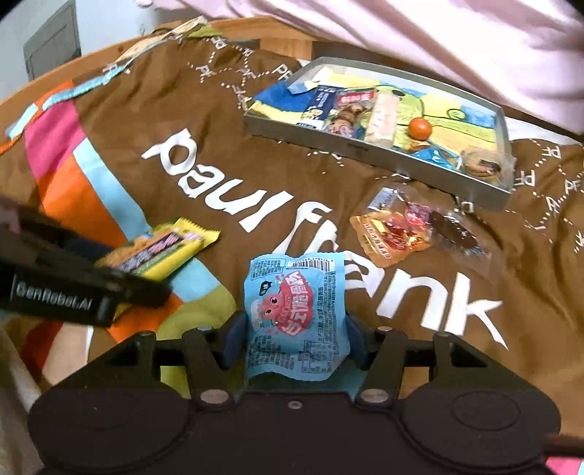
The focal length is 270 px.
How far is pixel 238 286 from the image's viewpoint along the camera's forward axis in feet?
0.593

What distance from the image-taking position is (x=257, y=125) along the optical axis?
1.116 feet

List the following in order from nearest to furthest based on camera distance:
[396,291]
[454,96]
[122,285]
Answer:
[122,285] < [396,291] < [454,96]

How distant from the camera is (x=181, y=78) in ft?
1.104

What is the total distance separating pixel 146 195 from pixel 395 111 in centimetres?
31.7

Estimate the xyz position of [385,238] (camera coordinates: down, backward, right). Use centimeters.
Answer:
(-1.3, -23.6, 8.0)

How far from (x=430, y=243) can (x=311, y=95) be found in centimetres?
32.8

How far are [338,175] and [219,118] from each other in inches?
6.96

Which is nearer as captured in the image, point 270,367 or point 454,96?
point 270,367

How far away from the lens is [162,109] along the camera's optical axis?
11.69 inches

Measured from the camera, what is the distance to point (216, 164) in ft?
0.967

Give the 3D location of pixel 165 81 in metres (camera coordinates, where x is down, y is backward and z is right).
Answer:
(-0.255, -0.315, -0.194)

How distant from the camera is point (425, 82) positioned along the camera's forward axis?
371mm

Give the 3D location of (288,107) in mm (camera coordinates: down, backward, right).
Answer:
(-221, -377, -12)

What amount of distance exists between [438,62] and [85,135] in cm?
55.0

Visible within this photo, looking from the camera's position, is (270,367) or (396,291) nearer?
(270,367)

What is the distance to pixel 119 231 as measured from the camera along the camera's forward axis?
0.201 metres

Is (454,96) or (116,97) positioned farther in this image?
(454,96)

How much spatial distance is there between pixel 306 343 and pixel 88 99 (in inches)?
16.07

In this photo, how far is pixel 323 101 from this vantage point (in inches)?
14.81

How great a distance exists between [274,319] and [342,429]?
0.089 metres

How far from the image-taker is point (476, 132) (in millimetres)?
326

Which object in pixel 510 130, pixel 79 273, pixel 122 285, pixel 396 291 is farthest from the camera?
pixel 510 130
